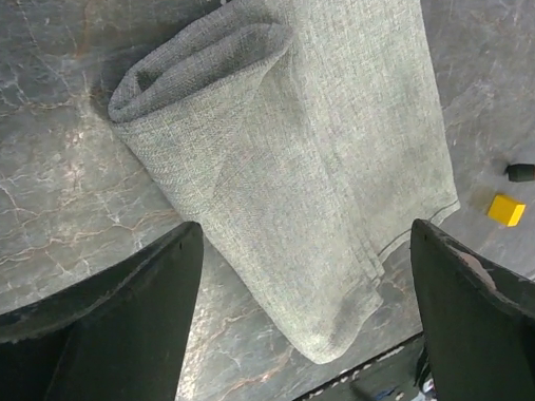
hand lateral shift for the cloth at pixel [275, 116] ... 0.6 inches to the left
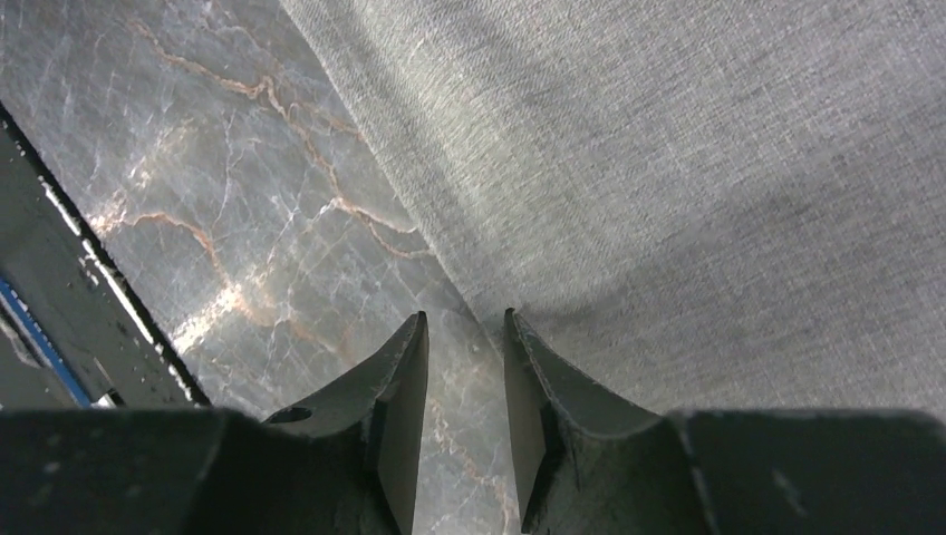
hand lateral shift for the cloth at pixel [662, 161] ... 2.1 inches to the right
